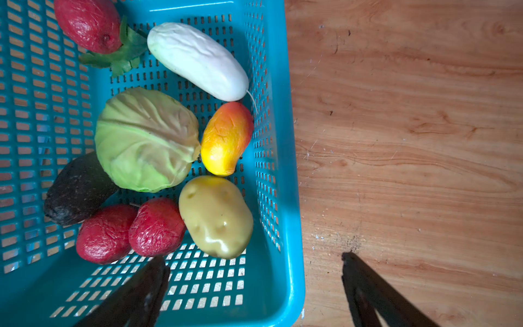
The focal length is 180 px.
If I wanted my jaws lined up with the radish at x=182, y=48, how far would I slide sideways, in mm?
72 mm left
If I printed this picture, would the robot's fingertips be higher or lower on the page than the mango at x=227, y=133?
lower
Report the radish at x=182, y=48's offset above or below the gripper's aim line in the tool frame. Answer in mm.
97 mm up
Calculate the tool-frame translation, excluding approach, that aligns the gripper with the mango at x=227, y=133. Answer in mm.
27 mm left; 22 mm up
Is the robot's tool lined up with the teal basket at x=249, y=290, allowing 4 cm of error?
no
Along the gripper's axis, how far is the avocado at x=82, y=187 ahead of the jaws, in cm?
9 cm
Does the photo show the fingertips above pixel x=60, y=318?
yes
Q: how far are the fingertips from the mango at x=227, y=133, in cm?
13 cm
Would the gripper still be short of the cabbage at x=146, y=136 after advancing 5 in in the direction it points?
no
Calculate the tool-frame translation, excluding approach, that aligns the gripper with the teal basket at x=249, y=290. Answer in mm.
4 mm left; 83 mm down
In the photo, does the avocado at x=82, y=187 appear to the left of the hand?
yes
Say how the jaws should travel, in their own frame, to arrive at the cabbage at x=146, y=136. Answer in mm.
92 mm left; 32 mm up; 88 mm forward
